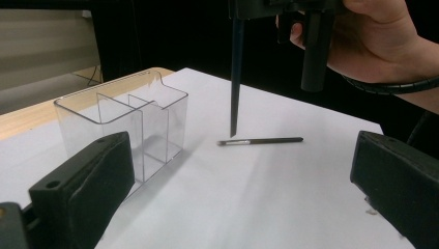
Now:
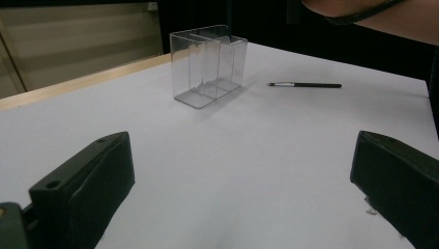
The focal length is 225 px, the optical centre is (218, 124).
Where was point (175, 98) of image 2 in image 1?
hidden
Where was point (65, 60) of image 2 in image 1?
out of view
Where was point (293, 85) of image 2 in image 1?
[248, 143]
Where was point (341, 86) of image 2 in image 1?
[302, 140]
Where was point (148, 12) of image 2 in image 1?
[83, 19]
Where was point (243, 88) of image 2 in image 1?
[186, 153]
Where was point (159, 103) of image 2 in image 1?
hidden
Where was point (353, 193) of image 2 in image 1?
out of view
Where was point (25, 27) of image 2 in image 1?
out of view
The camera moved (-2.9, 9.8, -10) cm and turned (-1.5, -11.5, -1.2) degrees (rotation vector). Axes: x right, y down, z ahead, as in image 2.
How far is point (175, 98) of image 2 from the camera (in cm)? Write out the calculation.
In image 1: hidden, so can't triangulate
Estimated depth ≈ 36.0 cm
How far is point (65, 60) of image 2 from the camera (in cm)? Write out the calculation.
In image 1: out of view, so can't triangulate
Estimated depth ≈ 132.1 cm
